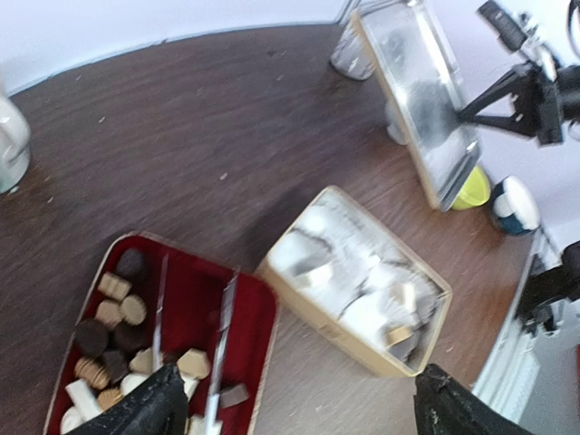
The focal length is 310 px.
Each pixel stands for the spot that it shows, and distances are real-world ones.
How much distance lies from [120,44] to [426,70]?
1.501ft

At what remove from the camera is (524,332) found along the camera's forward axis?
408 millimetres

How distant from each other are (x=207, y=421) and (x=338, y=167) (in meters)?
0.339

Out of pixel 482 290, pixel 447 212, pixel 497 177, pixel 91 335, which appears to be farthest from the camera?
pixel 497 177

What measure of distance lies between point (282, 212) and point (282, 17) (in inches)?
19.54

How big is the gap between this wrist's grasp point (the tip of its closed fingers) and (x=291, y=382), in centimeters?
19.7

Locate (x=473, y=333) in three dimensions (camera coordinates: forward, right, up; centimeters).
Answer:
(36.9, 25.0, -15.3)

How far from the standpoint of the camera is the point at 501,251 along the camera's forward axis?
0.476 meters

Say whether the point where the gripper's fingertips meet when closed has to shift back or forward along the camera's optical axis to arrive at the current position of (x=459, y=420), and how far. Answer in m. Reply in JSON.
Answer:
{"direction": "back", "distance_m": 0.030}

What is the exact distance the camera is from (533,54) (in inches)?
7.82

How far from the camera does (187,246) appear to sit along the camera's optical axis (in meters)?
0.289

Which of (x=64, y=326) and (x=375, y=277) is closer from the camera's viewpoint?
(x=64, y=326)

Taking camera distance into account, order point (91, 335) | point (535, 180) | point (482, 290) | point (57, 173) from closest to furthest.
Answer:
point (91, 335) → point (57, 173) → point (482, 290) → point (535, 180)

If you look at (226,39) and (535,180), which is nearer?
(226,39)

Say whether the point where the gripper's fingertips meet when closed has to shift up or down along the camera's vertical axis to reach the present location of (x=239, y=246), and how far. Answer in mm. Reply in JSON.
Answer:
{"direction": "up", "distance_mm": 32}

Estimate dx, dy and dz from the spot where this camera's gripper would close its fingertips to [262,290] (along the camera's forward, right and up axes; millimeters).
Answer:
(191, -35, -8)

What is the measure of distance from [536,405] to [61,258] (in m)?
0.704

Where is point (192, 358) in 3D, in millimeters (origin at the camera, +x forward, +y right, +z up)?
(228, -88, -110)

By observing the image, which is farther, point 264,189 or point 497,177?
point 497,177

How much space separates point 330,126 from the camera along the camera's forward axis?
445 millimetres

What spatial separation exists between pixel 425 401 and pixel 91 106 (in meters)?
0.444

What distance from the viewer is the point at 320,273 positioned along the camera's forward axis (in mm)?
294

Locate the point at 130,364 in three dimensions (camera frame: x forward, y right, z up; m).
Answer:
(0.204, -0.134, -0.111)

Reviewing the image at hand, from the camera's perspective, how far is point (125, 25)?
35.8cm

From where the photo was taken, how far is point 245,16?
0.506 m

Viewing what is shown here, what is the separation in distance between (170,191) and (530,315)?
0.591 m

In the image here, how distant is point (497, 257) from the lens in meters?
0.463
